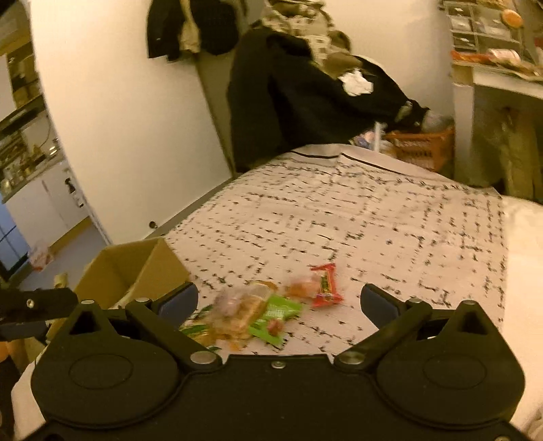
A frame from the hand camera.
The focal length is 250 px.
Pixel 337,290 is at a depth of 29.3 cm.
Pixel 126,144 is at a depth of 113.7 cm.
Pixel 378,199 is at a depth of 41.0 cm.
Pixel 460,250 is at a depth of 26.8 cm.
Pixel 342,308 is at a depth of 26.9 cm.
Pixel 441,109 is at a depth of 66.5 cm.
